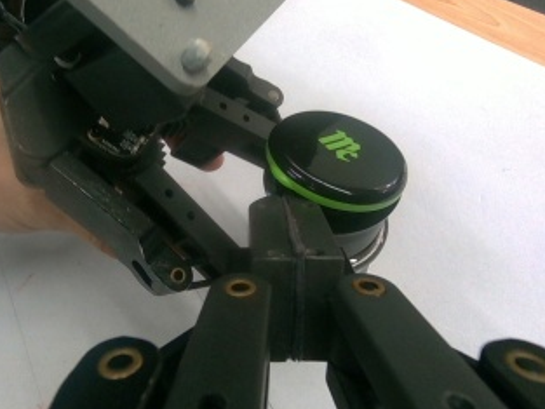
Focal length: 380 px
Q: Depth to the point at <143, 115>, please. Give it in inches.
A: Approximately 3.7 in.
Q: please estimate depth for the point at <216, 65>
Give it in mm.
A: Approximately 71 mm.
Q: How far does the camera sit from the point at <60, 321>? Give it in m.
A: Approximately 0.199 m.
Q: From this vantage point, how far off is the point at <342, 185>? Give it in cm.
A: Approximately 9.8 cm.
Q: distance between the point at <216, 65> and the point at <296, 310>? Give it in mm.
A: Approximately 50 mm.
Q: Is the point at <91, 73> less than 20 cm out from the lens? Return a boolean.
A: True
